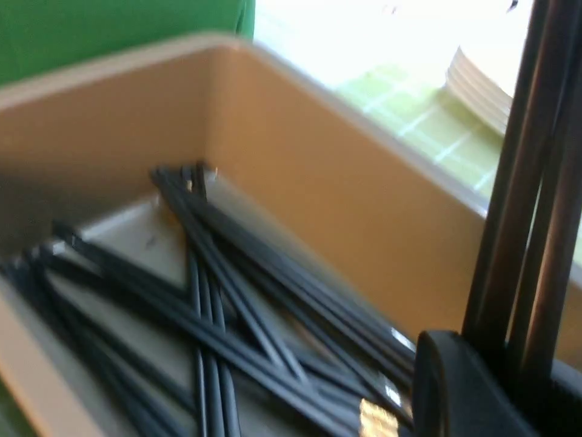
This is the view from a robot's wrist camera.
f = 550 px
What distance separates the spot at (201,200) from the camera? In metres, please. About 0.346 m from the camera.
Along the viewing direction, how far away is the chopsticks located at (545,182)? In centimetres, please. 9.6 cm.
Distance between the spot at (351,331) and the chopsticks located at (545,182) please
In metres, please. The distance is about 0.223 m.
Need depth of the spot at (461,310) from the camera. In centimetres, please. It's roughly 30.7 cm from the lens.
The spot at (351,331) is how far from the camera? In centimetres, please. 30.8 cm from the camera.
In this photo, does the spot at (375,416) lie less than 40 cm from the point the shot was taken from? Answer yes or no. Yes.
